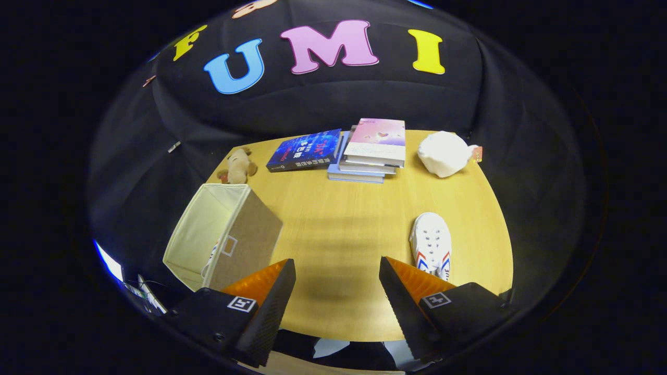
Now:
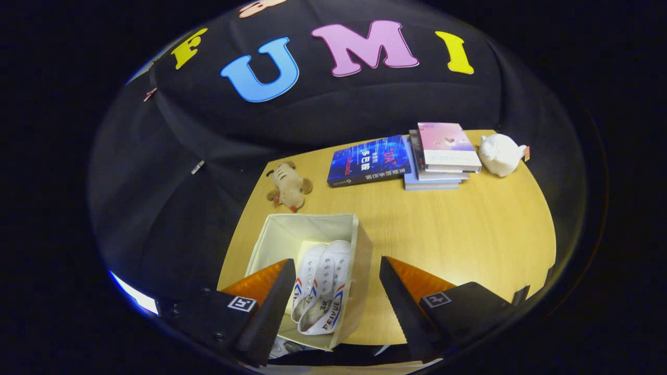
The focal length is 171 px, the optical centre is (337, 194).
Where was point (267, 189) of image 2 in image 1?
[220, 169]
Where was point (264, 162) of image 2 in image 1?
[230, 147]
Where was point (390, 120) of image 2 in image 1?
[341, 115]
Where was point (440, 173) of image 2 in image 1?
[361, 165]
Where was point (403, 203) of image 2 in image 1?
[323, 191]
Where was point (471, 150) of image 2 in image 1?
[401, 145]
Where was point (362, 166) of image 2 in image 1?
[295, 155]
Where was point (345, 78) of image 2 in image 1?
[303, 76]
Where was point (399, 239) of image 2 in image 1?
[308, 223]
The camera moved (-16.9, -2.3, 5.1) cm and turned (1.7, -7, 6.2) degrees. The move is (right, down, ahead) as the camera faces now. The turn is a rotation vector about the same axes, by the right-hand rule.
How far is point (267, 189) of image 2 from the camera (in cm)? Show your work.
Same point in image 1: (220, 169)
Lens distortion: too large to triangulate
Depth ≈ 77.6 cm
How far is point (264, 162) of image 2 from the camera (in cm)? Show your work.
Same point in image 1: (230, 147)
Lens distortion: too large to triangulate
Depth ≈ 98.1 cm
